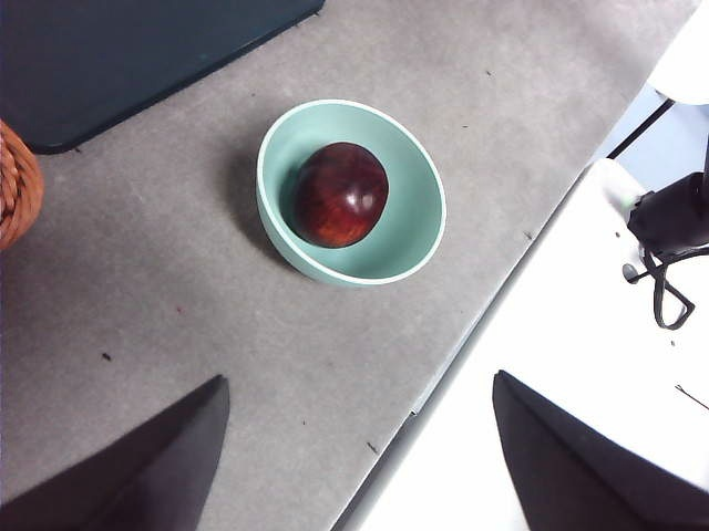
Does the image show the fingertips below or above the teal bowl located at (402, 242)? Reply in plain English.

The fingertips appear below the teal bowl located at (402, 242) in the image.

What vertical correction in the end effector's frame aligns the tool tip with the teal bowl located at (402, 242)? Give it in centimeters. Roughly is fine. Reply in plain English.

Go 3 cm down.

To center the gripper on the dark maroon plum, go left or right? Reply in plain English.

Hmm, left.

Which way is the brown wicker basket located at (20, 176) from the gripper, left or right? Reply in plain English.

From what I can see, left.

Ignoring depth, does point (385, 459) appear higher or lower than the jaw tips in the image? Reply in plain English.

Point (385, 459) is lower in the image.

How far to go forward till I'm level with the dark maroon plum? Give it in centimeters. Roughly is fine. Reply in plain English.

18 cm.

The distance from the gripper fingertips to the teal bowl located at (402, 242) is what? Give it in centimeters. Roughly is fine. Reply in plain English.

Looks like 21 cm.

